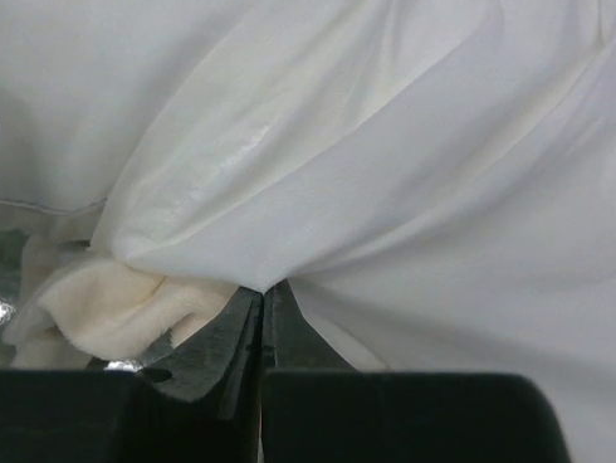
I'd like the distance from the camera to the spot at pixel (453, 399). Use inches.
Approx. 1.3in
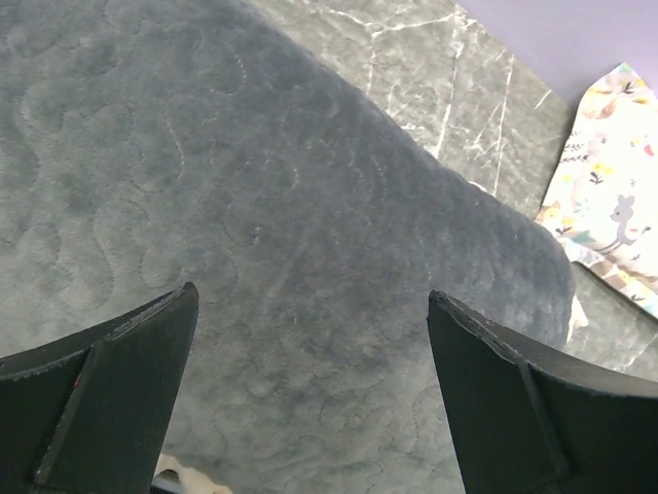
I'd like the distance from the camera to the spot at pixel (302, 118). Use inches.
Approx. 9.7in
